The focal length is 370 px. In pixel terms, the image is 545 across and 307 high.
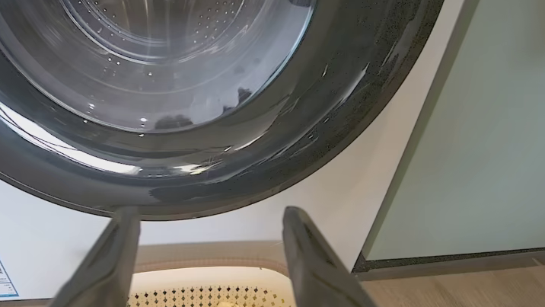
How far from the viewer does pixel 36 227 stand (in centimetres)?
43.3

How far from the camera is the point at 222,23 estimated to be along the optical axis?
0.36 metres

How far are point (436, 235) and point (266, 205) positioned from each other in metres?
0.28

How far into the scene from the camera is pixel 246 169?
1.302ft

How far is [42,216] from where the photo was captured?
1.395 ft

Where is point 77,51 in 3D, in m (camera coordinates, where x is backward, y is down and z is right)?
(-0.343, -0.100, -0.189)

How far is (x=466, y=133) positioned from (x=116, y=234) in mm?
482

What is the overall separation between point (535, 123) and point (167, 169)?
1.468 feet

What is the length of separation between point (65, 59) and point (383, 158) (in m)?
0.37

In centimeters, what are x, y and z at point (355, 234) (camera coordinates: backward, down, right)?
(-56.2, 11.8, 11.9)

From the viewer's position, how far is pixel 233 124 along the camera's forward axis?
38.3cm

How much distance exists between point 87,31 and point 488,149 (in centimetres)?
49.0

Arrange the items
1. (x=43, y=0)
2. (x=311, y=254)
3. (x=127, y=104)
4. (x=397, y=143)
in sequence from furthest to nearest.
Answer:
(x=397, y=143) > (x=127, y=104) > (x=43, y=0) > (x=311, y=254)

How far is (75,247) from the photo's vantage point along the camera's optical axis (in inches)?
18.43

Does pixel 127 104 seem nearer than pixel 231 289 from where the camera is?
Yes

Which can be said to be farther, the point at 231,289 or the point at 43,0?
the point at 231,289

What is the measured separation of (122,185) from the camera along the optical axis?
0.38m

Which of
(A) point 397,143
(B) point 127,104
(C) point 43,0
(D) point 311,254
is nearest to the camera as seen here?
(D) point 311,254

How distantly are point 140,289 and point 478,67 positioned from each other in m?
0.47

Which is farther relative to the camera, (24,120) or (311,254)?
(24,120)

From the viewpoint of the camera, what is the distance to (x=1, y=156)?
1.087 feet

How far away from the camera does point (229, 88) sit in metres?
0.38

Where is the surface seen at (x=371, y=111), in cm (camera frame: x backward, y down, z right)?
(-37.4, -3.9, 9.2)
